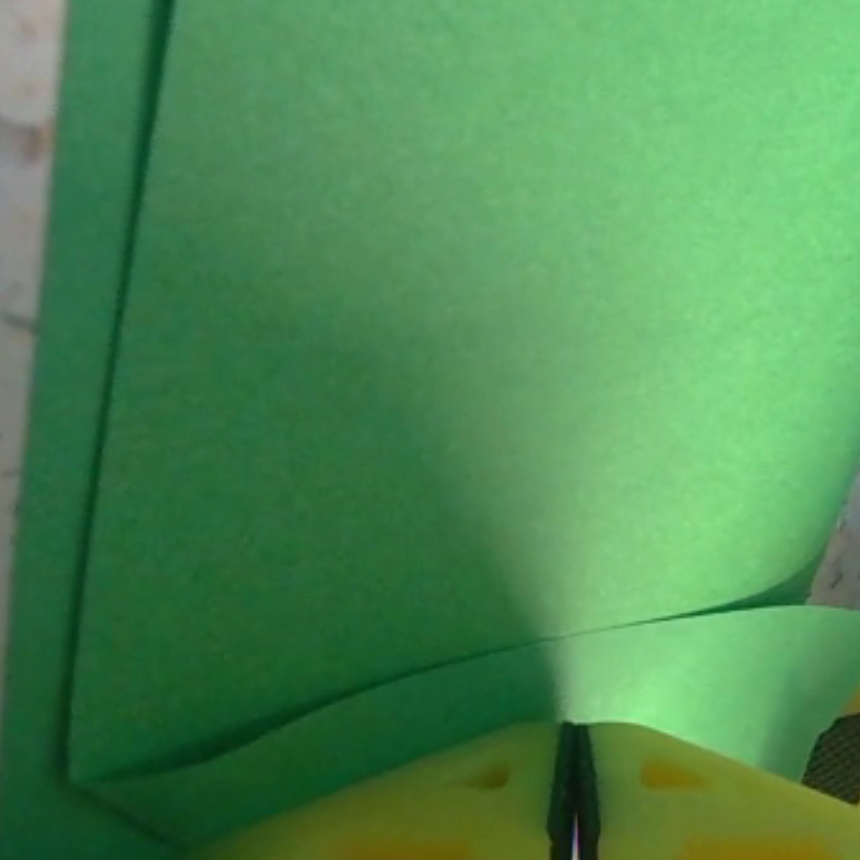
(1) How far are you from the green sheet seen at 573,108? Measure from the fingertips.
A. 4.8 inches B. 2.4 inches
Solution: B
